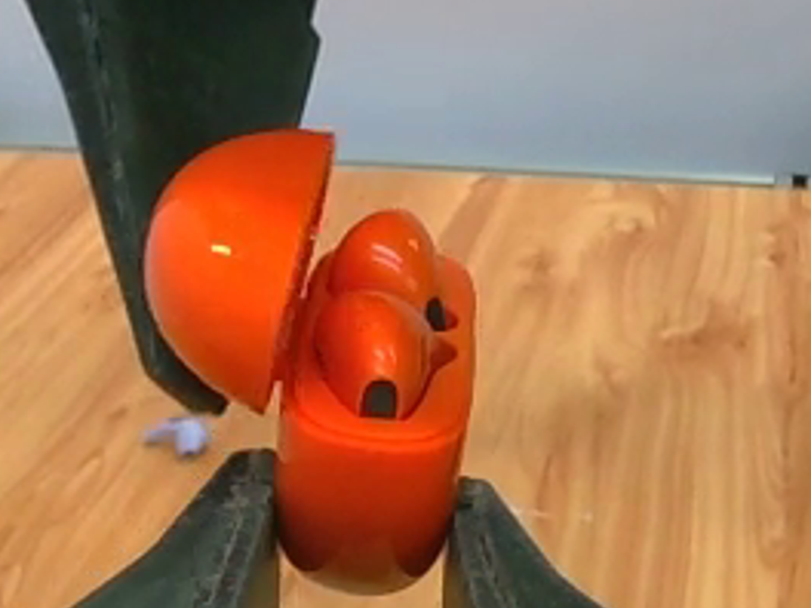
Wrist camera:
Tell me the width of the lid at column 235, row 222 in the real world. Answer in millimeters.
17 millimetres

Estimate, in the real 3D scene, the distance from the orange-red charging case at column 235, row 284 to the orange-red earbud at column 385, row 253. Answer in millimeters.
21 millimetres

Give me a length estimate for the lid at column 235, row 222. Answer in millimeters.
27 millimetres

